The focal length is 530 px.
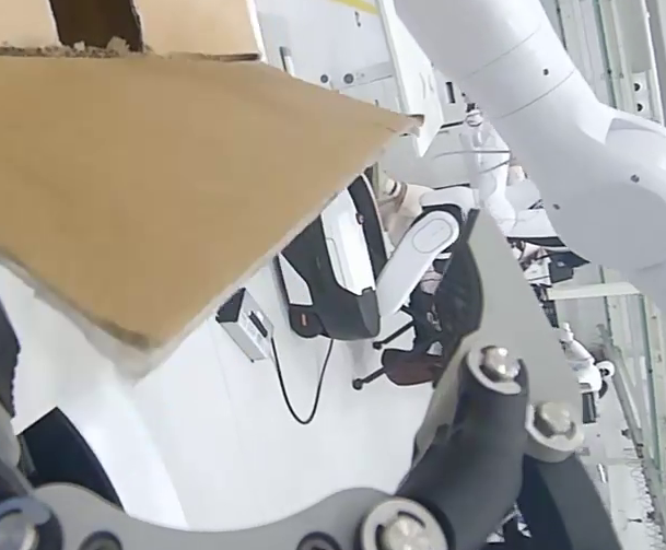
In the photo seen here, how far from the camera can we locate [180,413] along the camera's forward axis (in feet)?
5.299

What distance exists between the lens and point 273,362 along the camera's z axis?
216.4 centimetres

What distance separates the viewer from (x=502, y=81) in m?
0.463

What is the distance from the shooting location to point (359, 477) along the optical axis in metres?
3.053

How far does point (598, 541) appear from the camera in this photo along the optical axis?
84 mm

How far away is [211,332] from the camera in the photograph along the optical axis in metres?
1.774

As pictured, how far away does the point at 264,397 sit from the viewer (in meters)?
2.115

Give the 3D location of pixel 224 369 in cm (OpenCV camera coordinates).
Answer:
(-37.1, 32.9, 185.1)

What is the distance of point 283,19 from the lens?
2756mm

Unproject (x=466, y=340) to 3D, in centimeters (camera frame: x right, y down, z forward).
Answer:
(2.2, 1.1, 10.1)

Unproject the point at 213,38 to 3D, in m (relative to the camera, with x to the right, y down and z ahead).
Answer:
(-0.067, -0.138, 0.286)

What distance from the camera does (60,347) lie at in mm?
364
